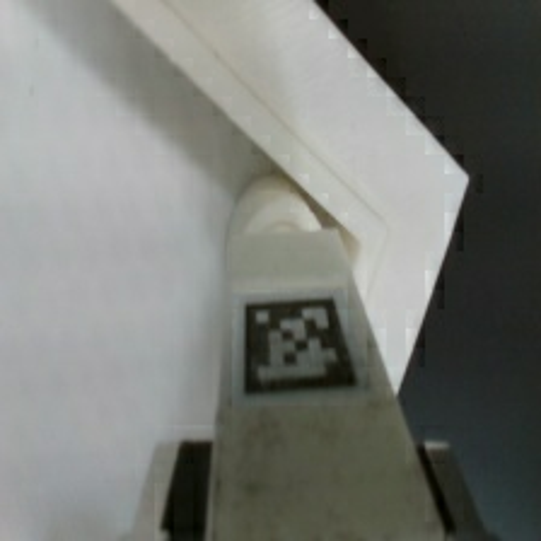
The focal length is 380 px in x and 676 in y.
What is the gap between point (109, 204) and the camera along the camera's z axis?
0.434 ft

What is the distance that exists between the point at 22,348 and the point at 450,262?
16.5cm

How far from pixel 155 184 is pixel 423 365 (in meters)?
0.118

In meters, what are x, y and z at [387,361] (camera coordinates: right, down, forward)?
(0.038, 0.018, 0.130)

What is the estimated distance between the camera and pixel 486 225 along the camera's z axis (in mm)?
159

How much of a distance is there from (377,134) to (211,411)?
8.5 centimetres

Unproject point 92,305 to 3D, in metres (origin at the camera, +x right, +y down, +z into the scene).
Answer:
(-0.065, 0.008, 0.137)

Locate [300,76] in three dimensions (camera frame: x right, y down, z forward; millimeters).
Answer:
(8, -31, 110)

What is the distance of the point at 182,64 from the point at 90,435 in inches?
3.52

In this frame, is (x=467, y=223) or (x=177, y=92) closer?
(x=177, y=92)

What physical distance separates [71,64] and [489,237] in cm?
16.3

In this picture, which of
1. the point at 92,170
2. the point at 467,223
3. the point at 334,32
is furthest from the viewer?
the point at 467,223

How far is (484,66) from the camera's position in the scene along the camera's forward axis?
0.487 feet

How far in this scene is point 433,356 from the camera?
0.542 feet

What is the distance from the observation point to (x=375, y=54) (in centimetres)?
14.1

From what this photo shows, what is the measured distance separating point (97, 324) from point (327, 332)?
0.096 meters

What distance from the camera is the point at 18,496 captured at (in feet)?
0.470

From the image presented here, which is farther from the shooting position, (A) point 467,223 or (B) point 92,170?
(A) point 467,223

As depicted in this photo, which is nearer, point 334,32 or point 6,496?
point 334,32

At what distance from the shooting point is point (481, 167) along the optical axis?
15.5cm

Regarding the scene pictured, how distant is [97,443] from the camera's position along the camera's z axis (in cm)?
14.5

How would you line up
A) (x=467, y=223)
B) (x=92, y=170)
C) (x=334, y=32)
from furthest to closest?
(x=467, y=223), (x=92, y=170), (x=334, y=32)

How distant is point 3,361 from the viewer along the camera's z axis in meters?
0.135
